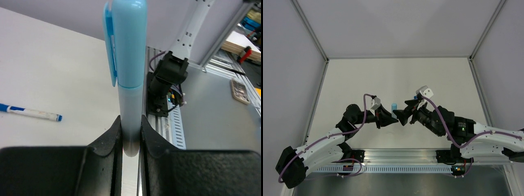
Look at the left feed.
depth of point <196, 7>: 39.4 cm
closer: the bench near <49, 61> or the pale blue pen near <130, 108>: the pale blue pen
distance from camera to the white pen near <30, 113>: 35.5 cm
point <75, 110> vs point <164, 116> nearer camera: point <75, 110>
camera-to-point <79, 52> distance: 57.3 cm
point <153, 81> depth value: 50.5 cm
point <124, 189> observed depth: 32.2 cm
